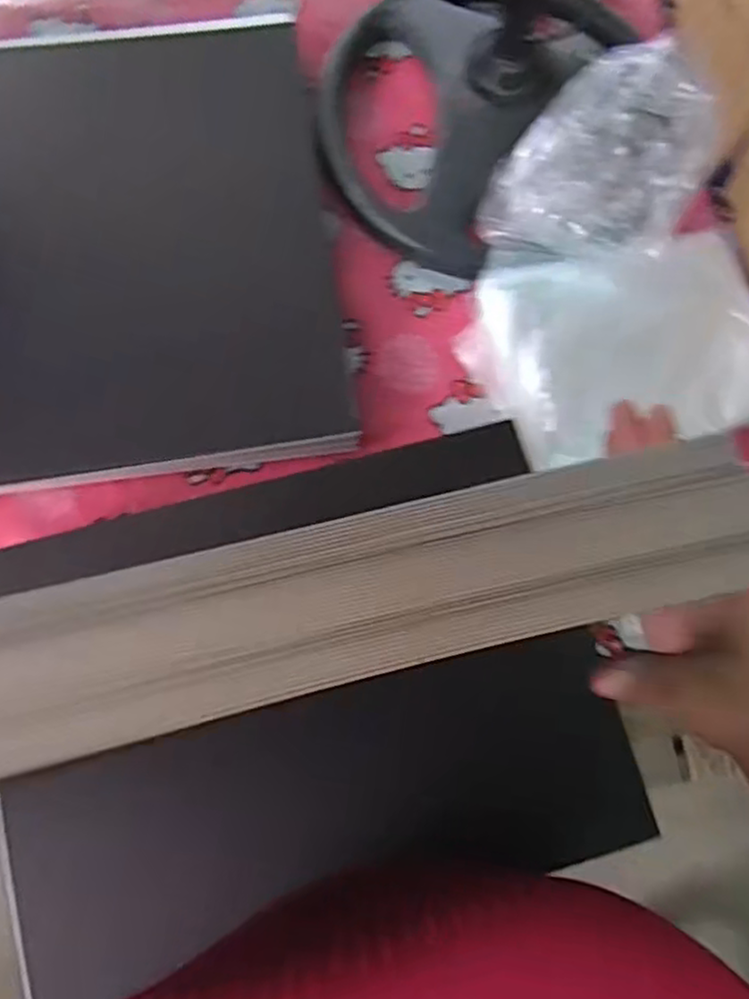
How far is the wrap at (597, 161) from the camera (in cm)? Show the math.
Opposite edges: (670, 36), (498, 253)
True span ≈ 27.6 cm
Span in pixels = √((670 - 498)² + (253 - 36)²) = 277 px
Focal length ≈ 710 px
Distance = focal length · true span / span in pixels = 710 · 27.6 / 277 = 70.7 cm
